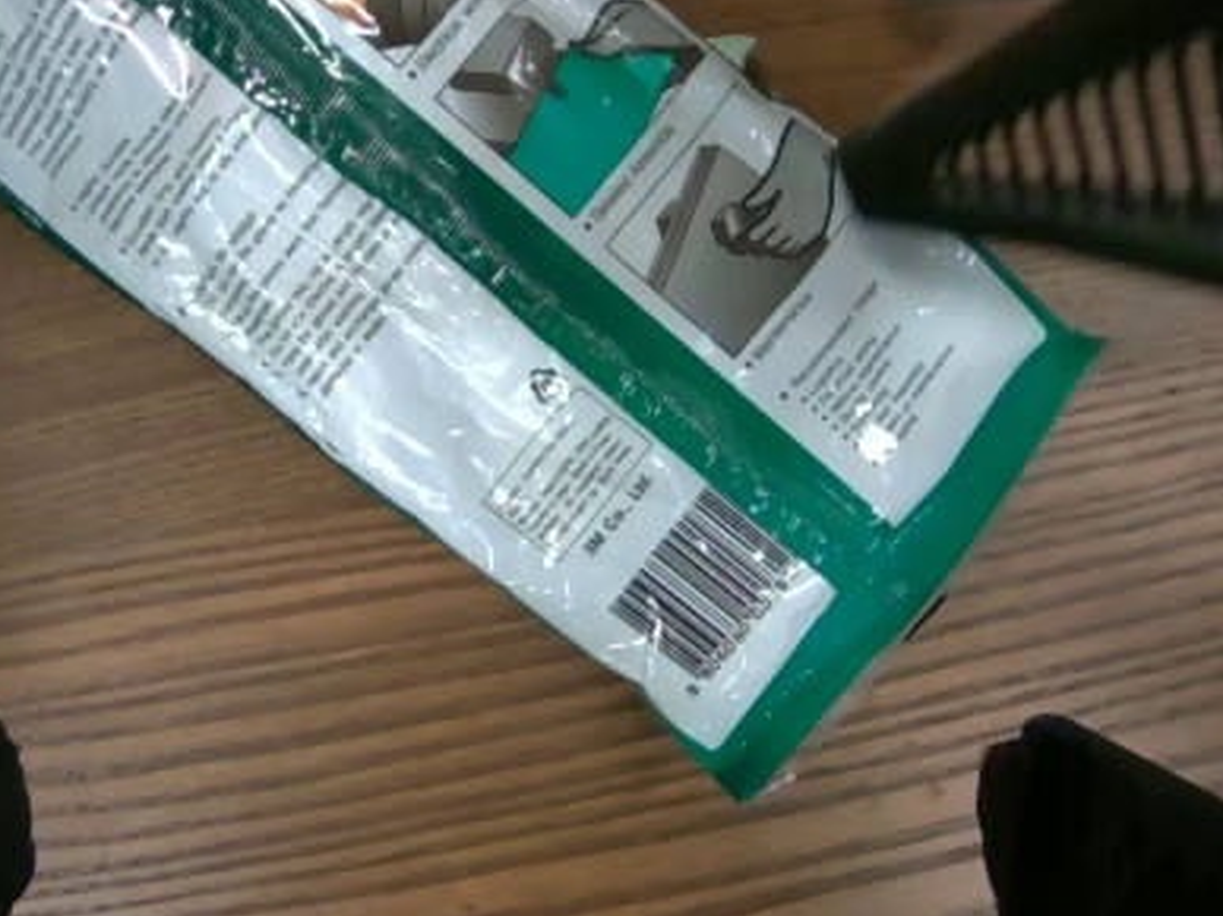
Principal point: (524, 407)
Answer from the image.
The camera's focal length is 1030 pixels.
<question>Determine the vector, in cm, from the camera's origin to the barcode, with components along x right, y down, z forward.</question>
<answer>[4.4, 3.7, 23.2]</answer>
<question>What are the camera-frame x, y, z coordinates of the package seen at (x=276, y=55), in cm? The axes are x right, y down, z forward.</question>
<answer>[-5.1, -7.3, 21.3]</answer>
